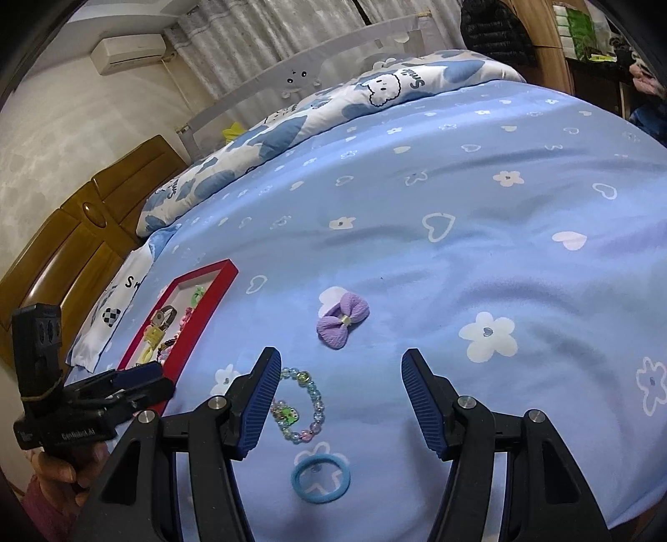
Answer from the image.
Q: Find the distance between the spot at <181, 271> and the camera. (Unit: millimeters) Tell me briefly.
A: The depth of the spot at <181, 271> is 547mm.
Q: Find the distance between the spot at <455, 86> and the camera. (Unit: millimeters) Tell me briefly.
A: The depth of the spot at <455, 86> is 698mm.
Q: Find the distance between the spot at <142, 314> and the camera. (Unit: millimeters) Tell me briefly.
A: The depth of the spot at <142, 314> is 508mm.
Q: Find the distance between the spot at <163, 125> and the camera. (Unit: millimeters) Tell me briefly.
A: The depth of the spot at <163, 125> is 1357mm.
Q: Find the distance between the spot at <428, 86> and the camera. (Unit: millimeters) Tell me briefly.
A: The depth of the spot at <428, 86> is 719mm.
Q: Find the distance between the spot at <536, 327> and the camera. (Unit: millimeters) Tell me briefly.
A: The depth of the spot at <536, 327> is 133mm.
